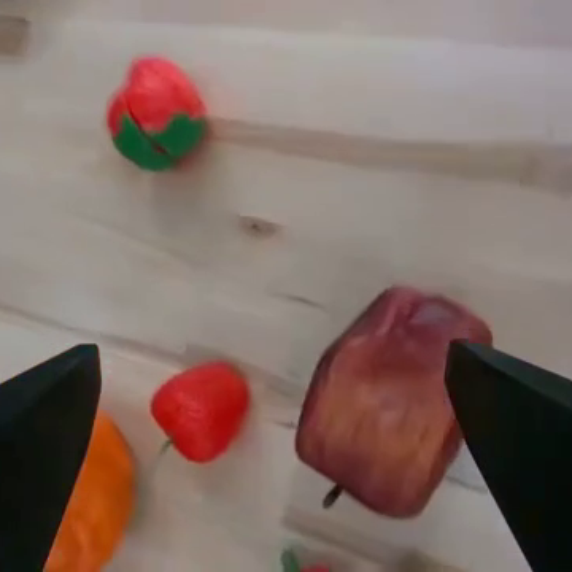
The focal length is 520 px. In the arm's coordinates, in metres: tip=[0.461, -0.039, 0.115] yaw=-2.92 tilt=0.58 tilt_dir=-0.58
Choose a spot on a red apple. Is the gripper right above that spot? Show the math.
Red apple: at (378, 437)
Where the gripper would land: (357, 347)
Gap right in the picture ≈ 0.008 m
Gap up in the picture ≈ -0.027 m
Picture right, in the arm's axes = (cos(yaw), sin(yaw)) = (cos(-2.92), sin(-2.92)) = (-0.976, -0.220)
Picture up, in the arm's axes = (-sin(yaw), cos(yaw)) = (0.220, -0.976)
Move = gap right × picture right + gap up × picture up = 0.008 × (-0.976, -0.220) + (-0.027) × (0.220, -0.976) = (-0.014, 0.025) m
Goal = tip + move = (0.461, -0.039) + (-0.014, 0.025) = (0.447, -0.014) m
Distance to move = √((-0.014)² + 0.025²) = 0.029 m
Lined up (within 0.02 m)? 0.029 ≥ 0.02, so no
